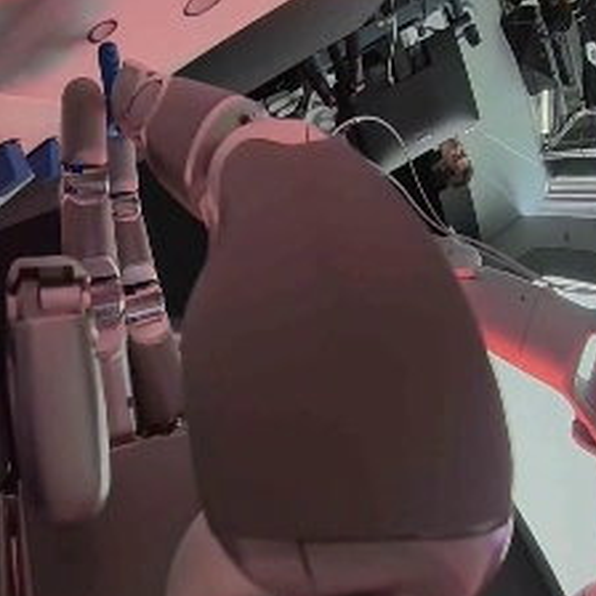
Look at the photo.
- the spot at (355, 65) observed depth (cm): 67.0
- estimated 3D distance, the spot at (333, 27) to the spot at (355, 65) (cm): 24.5
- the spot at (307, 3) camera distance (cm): 26.9
